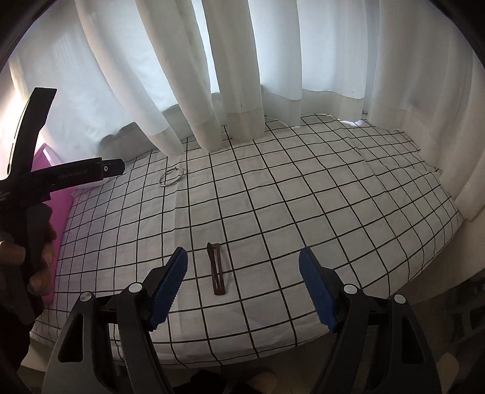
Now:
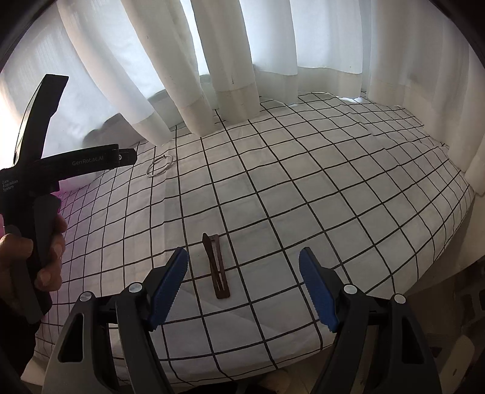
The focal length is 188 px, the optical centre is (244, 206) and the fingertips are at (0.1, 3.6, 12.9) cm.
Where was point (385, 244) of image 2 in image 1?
[359, 263]
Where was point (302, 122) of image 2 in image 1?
[301, 146]
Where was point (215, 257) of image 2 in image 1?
[216, 261]
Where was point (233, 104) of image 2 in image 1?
[240, 125]
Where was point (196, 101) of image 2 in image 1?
[207, 121]
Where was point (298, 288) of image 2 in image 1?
[280, 291]
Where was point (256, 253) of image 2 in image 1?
[249, 261]
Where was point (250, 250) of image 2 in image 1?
[244, 258]
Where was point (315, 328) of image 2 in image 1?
[291, 325]
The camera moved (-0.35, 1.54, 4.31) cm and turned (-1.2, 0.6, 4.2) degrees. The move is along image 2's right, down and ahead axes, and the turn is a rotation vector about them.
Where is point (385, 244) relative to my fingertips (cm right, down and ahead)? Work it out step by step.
Match in image 1: (359, 263)
Lens distortion: too large to triangulate
Depth by eye ≈ 15.7 cm
Right of the camera ≈ 15.3 cm
Down from the camera ≈ 4.1 cm
From the fingertips = (right, down, depth) − fingertips = (15.3, 4.1, 15.7) − (0.1, 3.6, 12.9) = (15.2, 0.5, 2.8) cm
Would closing now pinch that exact spot? no
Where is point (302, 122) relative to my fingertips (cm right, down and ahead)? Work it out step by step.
Match in image 1: (301, 146)
Lens distortion: too large to triangulate
Depth by eye ≈ 29.7 cm
Right of the camera ≈ 10.2 cm
Down from the camera ≈ -14.7 cm
From the fingertips = (right, down, depth) − fingertips = (10.2, -14.7, 29.7) − (0.1, 3.6, 12.9) = (10.1, -18.3, 16.8) cm
Would closing now pinch that exact spot? no
